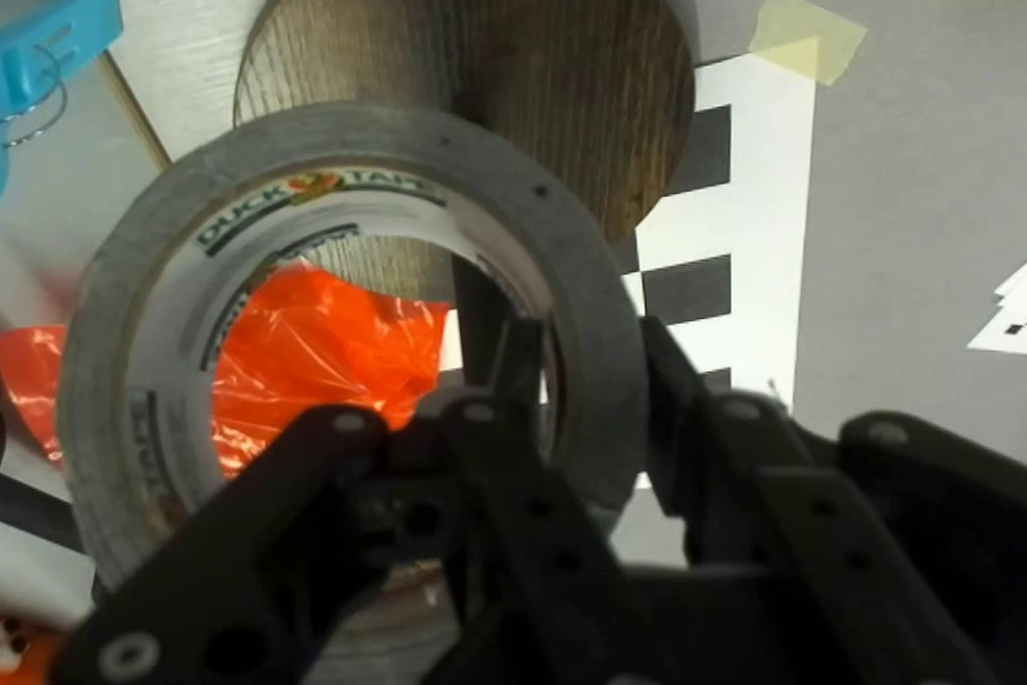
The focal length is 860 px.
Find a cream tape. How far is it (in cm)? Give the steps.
Location: (805, 39)
Edges: (792, 68), (819, 7)
Size in the image = √((819 - 792)² + (68 - 7)²) = 67 px
Physical size ≈ 2.3 cm
Depth = focal length × physical size / size in the image = 860 × 2.3 / 67 = 29.5 cm
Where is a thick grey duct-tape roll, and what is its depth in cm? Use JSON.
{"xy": [334, 171], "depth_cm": 16.4}
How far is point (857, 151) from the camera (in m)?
0.35
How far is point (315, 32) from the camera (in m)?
0.29
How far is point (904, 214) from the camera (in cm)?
37.7
